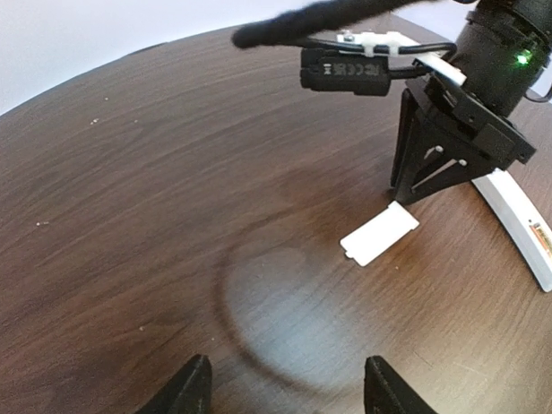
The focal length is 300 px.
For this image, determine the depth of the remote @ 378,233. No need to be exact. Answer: 206 mm
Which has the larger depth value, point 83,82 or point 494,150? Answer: point 83,82
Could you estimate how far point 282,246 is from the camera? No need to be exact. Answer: 197 mm
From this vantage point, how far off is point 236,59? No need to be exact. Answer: 382 mm
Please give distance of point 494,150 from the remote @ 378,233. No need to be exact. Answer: 99 mm
